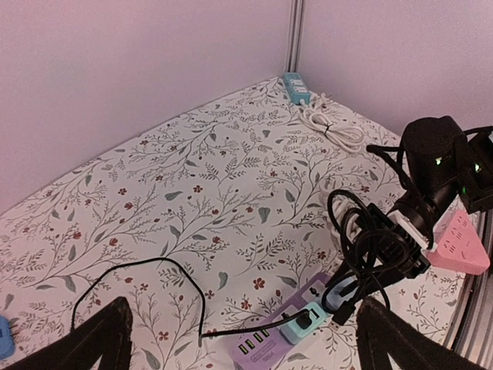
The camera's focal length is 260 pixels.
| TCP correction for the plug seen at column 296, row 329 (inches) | 2.2 right / 6.3 down |
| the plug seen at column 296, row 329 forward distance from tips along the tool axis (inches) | 3.8 |
